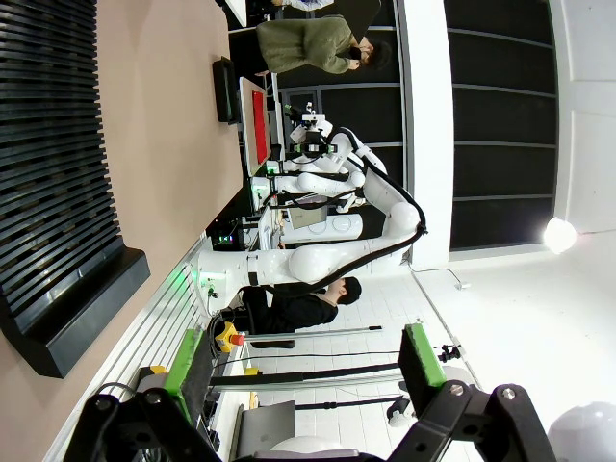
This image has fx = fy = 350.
**Does pixel [459, 188] appear closer to the camera than pixel [586, 311] in this picture?**
no

**Does pixel [68, 289] appear closer to the camera than pixel [521, 233] in this picture?**
yes

**Does pixel [551, 74] appear closer to the camera than pixel [604, 318] in this picture?**
no

**Pixel [444, 185] — depth?**
4.91 m

**Distance between pixel [68, 289] and pixel [551, 74] please**
6.55 m

